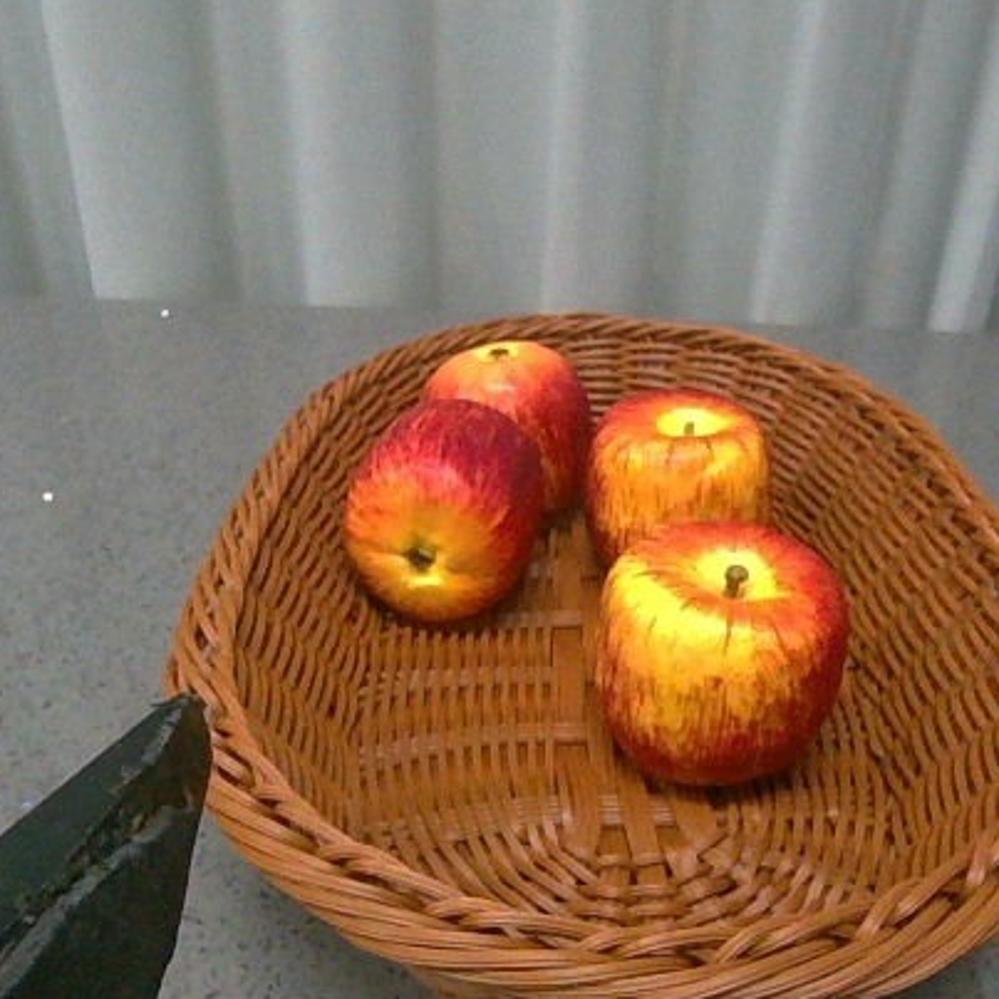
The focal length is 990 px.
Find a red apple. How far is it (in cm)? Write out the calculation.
Pixel: (675, 452)
Edge pixels: (585, 490), (763, 438)
Apparent size = sqrt((763 - 585)^2 + (490 - 438)^2) = 185 px
Actual size ≈ 6.4 cm
Depth = focal length * actual size / apparent size = 990 * 6.4 / 185 = 34.2 cm
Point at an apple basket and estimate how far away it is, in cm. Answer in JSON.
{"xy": [422, 779], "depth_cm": 28.0}
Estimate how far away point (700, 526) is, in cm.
28.5
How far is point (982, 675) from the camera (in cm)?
27.0
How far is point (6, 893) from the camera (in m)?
0.070
